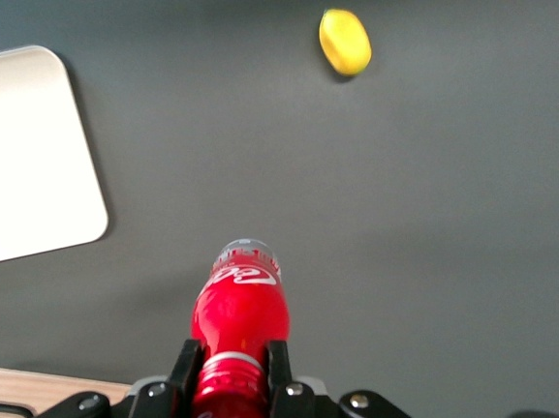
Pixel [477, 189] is 0 centimeters above the table.
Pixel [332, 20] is 3 centimeters above the table.
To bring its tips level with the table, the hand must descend 39 centimeters.
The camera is 53 centimeters above the table.
